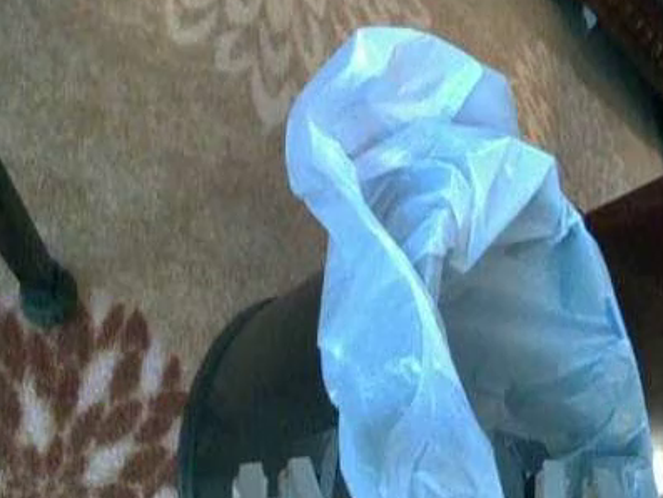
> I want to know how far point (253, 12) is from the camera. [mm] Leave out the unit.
573
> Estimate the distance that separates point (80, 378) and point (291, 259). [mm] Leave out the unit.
199
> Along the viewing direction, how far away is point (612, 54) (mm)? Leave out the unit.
1127
